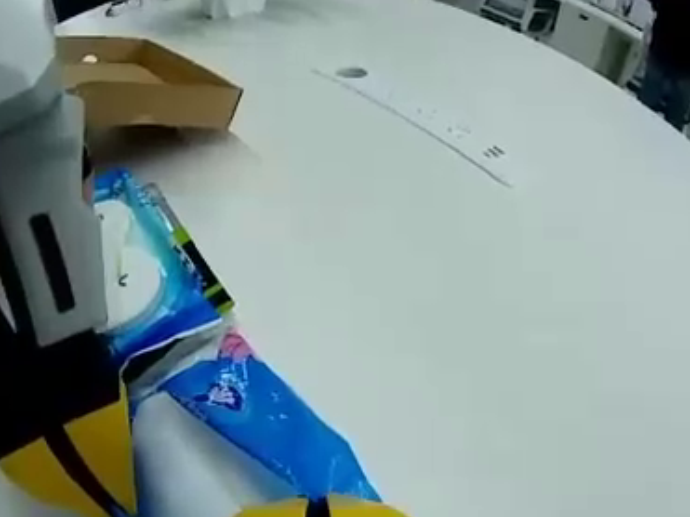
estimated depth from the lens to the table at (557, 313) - 23.1 centimetres
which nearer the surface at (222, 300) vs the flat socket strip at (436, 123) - The surface at (222, 300)
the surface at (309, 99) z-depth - 39.9 centimetres
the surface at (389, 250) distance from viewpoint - 25.6 centimetres
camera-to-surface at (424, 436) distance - 17.6 centimetres
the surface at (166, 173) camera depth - 30.8 centimetres
